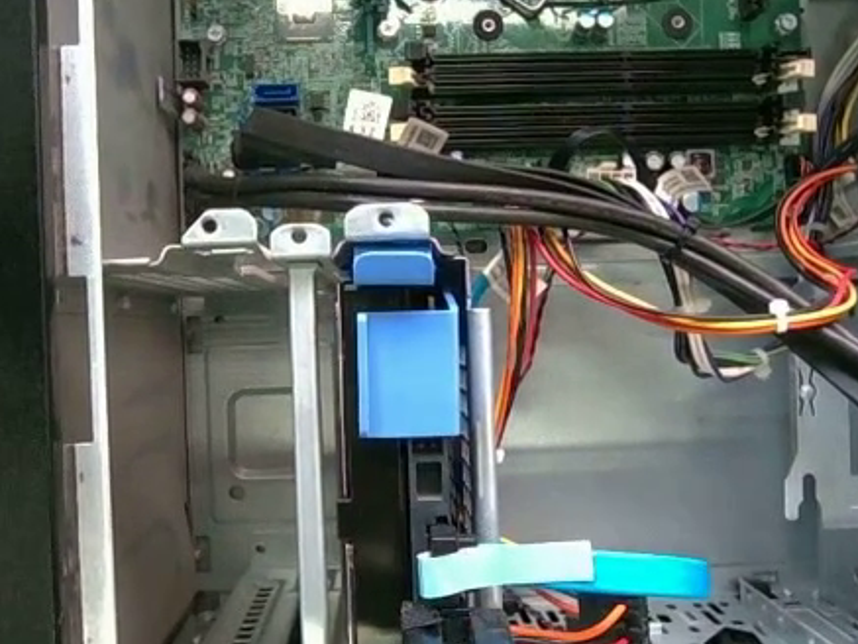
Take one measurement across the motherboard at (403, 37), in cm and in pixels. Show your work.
True span ≈ 24.5 cm
Endpoints: (179, 37), (800, 37)
Span in pixels = 800 - 179 = 621 px
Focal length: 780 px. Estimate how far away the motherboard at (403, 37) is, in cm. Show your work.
Distance = focal length * true span / span in pixels = 780 * 24.5 / 621 = 30.8 cm
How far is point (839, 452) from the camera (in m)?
0.265
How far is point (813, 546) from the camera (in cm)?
31.8
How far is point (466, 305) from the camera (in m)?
0.172
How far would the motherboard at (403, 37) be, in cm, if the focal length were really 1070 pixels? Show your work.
Distance = focal length * true span / span in pixels = 1070 * 24.5 / 621 = 42.2 cm
